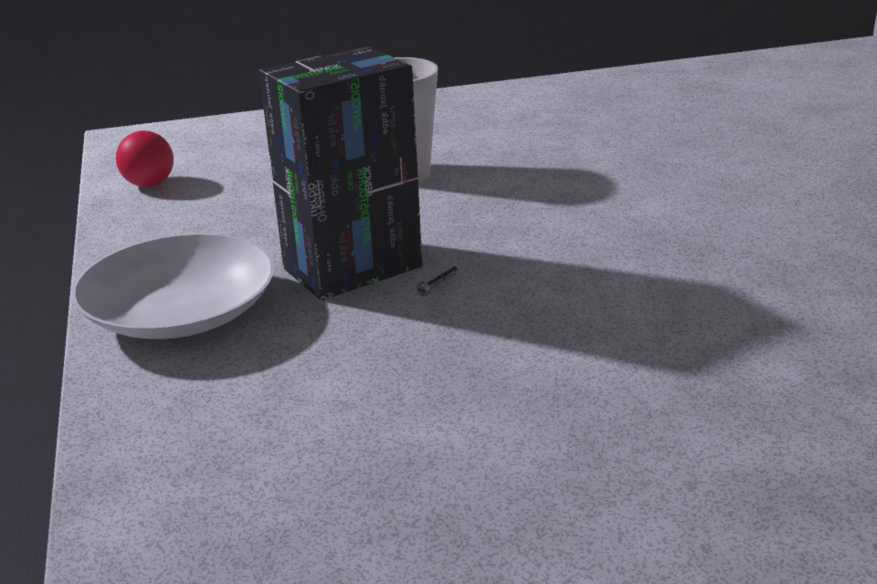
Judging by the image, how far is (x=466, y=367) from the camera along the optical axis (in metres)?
0.768

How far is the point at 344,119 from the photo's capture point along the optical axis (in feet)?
2.645

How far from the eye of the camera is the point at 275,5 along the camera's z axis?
465.0cm

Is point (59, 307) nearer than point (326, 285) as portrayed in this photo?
No

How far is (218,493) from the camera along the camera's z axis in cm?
65.5

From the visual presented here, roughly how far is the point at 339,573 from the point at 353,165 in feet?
1.141

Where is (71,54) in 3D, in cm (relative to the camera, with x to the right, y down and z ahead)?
(-141.3, -91.7, 409.5)

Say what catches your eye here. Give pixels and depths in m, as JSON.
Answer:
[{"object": "bolt", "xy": [427, 286], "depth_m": 0.856}, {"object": "bowl", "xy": [174, 285], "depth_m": 0.887}]

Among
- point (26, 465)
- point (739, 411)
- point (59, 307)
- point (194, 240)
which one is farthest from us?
point (59, 307)

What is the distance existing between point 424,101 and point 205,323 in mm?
353

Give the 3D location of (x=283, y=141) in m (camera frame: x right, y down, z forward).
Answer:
(-0.121, -0.117, 0.828)

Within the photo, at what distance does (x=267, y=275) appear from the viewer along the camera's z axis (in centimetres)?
84.9

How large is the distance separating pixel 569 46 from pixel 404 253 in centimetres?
320.1

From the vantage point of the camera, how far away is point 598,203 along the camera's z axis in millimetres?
1005

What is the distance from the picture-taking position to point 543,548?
0.602 m

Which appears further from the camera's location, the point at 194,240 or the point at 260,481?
the point at 194,240

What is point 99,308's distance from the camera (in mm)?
835

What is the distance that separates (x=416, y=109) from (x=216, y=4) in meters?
3.964
